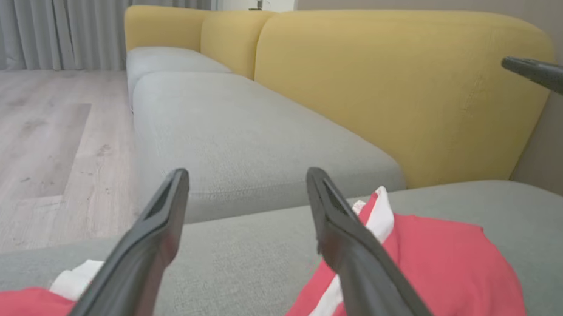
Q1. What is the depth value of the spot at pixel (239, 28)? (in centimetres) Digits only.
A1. 167.4

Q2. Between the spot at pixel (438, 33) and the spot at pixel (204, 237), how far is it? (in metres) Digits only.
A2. 0.688

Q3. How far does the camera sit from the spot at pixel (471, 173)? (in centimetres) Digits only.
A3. 74.0

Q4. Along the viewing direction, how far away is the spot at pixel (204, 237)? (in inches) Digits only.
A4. 13.2

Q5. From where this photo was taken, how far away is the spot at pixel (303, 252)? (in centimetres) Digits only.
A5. 32.9

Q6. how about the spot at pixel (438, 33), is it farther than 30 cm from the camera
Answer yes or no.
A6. yes

